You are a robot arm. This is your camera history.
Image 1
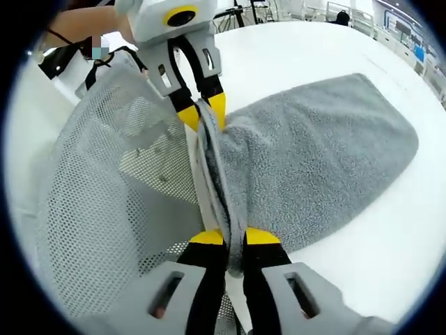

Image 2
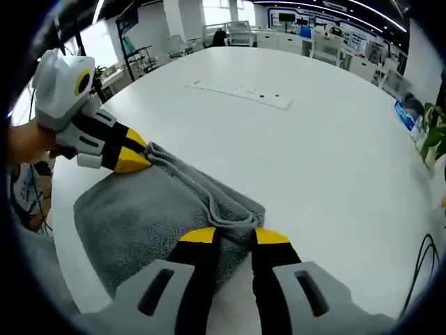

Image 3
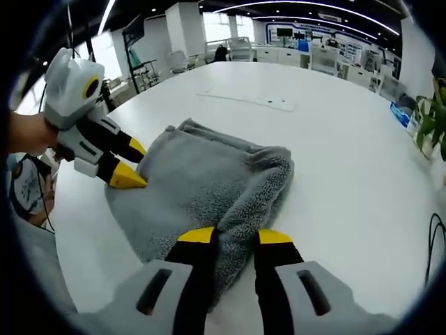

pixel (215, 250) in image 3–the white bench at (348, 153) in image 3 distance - 23.4 cm
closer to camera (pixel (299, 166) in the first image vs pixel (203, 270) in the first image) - pixel (203, 270) in the first image
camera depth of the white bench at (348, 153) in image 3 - 18.2 cm
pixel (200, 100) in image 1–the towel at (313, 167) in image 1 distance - 14.5 cm
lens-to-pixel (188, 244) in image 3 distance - 8.0 cm
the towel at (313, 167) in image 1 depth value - 13.7 cm
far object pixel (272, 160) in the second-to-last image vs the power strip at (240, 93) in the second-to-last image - the power strip at (240, 93) in the second-to-last image
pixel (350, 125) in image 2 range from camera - 21.5 cm
